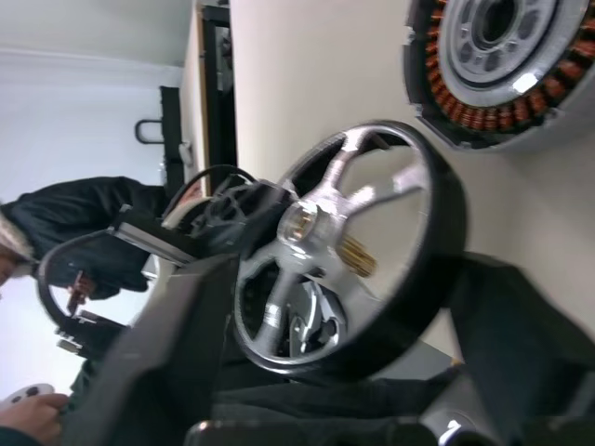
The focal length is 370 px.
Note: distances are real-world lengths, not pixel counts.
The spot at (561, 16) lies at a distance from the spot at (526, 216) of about three inches.
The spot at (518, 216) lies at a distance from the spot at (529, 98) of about two inches.
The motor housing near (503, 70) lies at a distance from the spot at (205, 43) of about thirty-nine inches.
